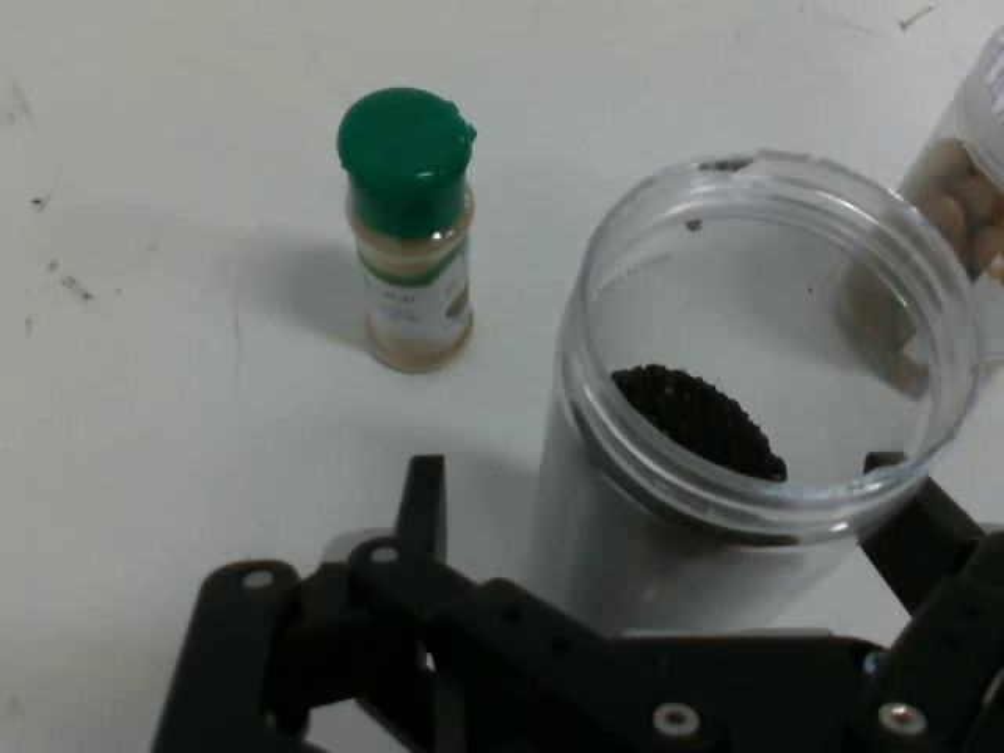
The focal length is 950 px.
Input: How much is the width of the small green-capped spice bottle? Use centimeters. Answer in JSON.
Output: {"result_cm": 3.3}
Input: Could you estimate how far the small green-capped spice bottle is from the camera? Use centimeters. Answer in JSON.
Output: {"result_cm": 25.6}
